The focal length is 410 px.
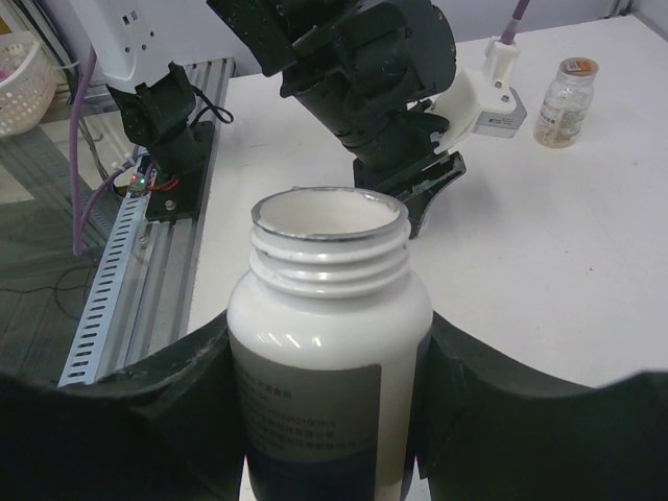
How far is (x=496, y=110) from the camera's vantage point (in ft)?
1.023

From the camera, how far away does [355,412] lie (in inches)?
3.48

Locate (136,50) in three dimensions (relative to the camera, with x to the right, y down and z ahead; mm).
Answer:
(-209, -213, 422)

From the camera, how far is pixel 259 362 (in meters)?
0.088

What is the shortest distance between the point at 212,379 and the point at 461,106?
1.016 ft

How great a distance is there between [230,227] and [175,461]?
44.0 centimetres

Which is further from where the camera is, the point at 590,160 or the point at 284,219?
the point at 590,160

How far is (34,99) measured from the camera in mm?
677

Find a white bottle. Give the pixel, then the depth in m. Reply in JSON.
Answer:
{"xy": [329, 334], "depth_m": 0.083}

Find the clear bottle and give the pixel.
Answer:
(564, 102)

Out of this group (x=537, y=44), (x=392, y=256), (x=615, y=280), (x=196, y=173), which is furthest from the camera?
(x=537, y=44)

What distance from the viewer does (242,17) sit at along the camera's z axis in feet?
0.880

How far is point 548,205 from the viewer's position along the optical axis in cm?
45.4

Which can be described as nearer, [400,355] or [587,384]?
[400,355]

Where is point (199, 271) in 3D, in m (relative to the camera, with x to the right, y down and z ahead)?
(-0.153, 0.021, 0.457)

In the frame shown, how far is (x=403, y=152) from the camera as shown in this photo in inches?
13.77

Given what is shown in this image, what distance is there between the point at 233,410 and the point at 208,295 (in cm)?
35.2

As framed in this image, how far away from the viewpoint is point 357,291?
0.082 metres

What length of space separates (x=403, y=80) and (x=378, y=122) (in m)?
0.066
